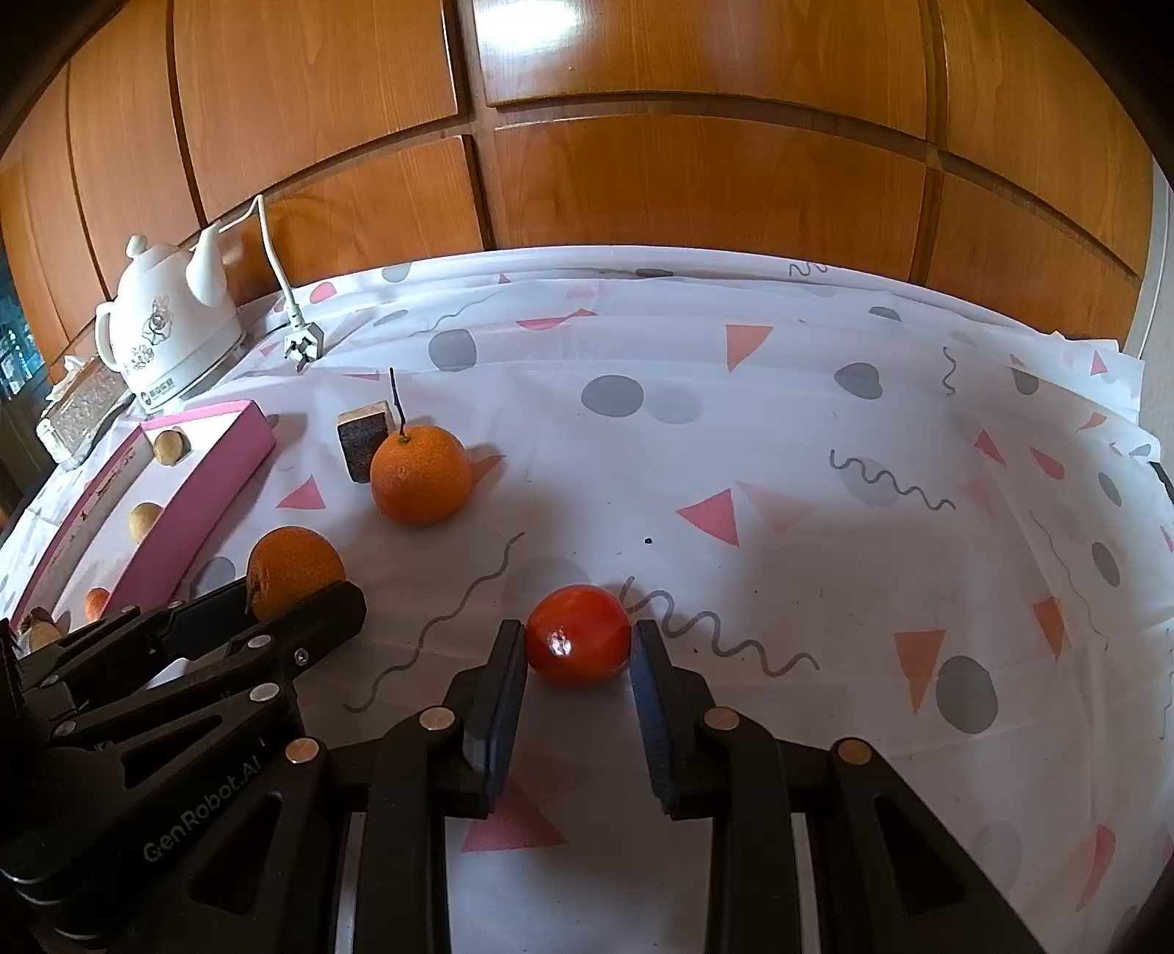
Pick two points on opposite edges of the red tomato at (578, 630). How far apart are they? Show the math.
Real span: about 2.8 cm
Opposite edges: (578, 585), (578, 684)
Span in pixels = 684 - 585 = 99 px
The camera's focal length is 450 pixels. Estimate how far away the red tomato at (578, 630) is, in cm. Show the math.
Distance from the camera = focal length * real span / span in pixels = 450 * 2.8 / 99 = 12.7 cm
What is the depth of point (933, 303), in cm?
27.0
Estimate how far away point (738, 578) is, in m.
0.14
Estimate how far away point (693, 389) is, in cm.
21.8
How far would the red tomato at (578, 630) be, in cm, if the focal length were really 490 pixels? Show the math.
Distance from the camera = focal length * real span / span in pixels = 490 * 2.8 / 99 = 13.9 cm
